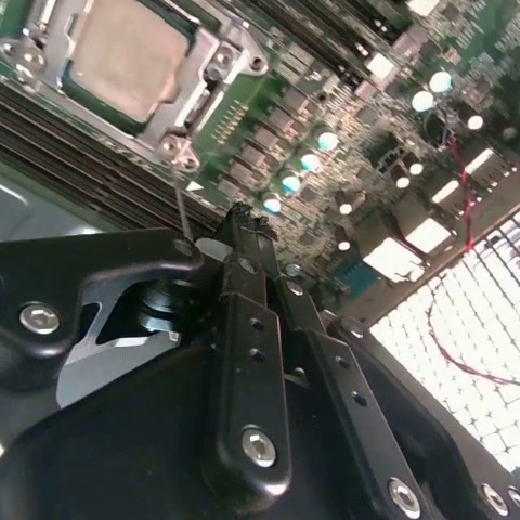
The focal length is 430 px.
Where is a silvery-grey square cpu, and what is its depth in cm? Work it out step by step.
Pixel: (129, 56)
Edge pixels: (84, 27), (175, 88)
Apparent size = sqrt((175 - 84)**2 + (88 - 27)**2) = 110 px
Real size ~ 4.3 cm
Depth = focal length * real size / apparent size = 430 * 4.3 / 110 = 16.8 cm
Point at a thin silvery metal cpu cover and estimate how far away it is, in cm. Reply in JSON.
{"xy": [191, 105], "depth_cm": 18.9}
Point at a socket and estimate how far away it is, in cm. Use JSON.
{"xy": [184, 145], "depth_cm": 20.2}
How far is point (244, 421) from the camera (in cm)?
6.5
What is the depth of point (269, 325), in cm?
9.2
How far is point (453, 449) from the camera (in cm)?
8.4
